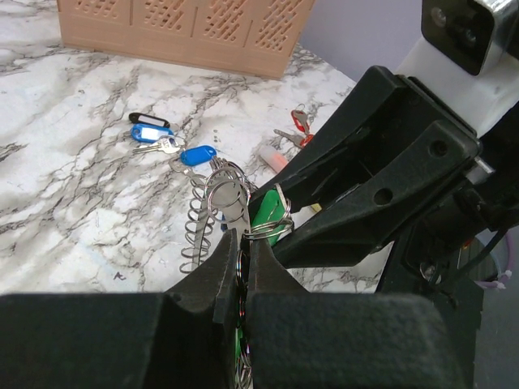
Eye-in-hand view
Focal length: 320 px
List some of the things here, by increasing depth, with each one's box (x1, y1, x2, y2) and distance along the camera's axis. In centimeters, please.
silver key: [169, 158, 204, 185]; 36.2 cm
blue key tag: [131, 124, 174, 143]; 36.7 cm
silver key: [133, 136, 182, 155]; 37.3 cm
blue key tag: [180, 146, 217, 166]; 37.5 cm
black key tag: [129, 113, 170, 128]; 38.0 cm
beige plastic basket: [58, 0, 315, 78]; 47.8 cm

